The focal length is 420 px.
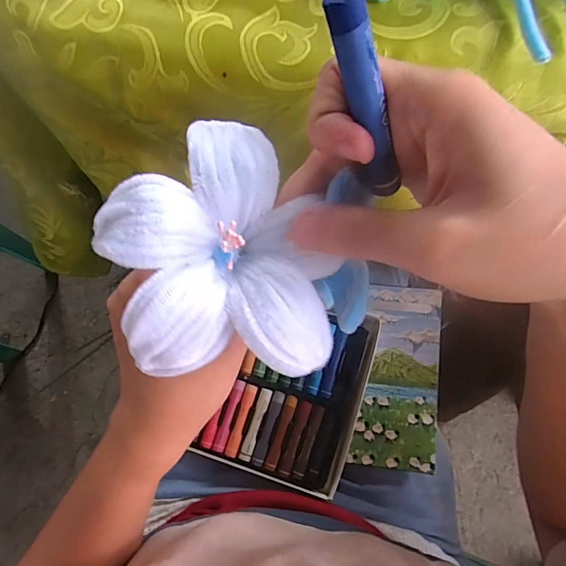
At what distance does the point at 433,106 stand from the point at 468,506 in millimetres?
1018

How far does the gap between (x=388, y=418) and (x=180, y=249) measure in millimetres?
299

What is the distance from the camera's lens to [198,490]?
1.211 feet

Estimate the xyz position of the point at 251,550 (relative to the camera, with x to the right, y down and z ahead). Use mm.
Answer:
(-21, 178, 264)

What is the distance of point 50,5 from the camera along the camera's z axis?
25.3 centimetres

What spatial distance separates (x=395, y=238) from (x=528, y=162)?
0.04 metres

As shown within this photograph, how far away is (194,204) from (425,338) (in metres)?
0.31

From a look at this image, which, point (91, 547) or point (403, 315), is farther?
point (403, 315)

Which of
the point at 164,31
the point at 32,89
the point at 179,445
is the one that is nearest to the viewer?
the point at 179,445

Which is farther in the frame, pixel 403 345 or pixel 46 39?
pixel 403 345

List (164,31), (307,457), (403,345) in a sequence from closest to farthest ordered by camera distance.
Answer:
(164,31) → (307,457) → (403,345)

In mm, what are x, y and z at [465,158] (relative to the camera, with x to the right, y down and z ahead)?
(54, -37, 133)

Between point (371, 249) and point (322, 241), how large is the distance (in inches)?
0.82

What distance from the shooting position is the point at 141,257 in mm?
153

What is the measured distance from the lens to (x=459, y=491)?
3.070 ft

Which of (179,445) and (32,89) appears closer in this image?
(179,445)

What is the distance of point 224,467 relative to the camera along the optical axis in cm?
37.2

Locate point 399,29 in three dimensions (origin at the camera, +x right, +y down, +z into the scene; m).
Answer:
(0.065, -0.142, 0.255)

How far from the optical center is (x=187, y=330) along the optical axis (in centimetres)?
15.7

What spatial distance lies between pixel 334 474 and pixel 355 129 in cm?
30.8

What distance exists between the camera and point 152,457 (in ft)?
0.66

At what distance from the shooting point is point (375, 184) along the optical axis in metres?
0.17

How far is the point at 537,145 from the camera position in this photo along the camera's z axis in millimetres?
132
